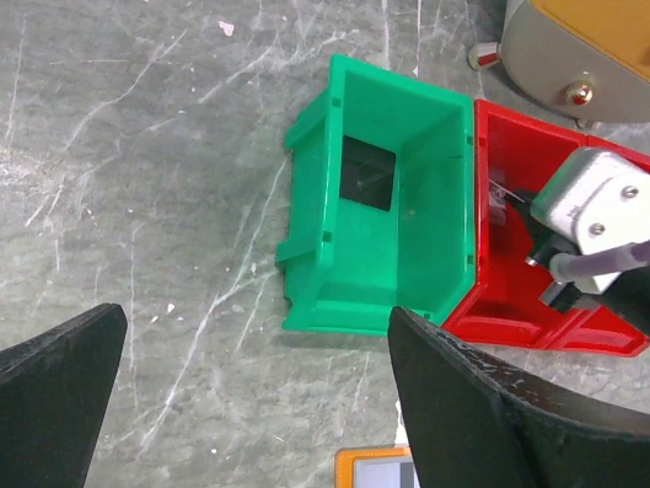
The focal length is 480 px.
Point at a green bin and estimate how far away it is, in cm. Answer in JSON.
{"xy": [380, 240], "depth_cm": 39.9}
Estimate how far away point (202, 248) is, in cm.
34.6
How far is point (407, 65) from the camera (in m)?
0.44
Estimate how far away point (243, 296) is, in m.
0.35
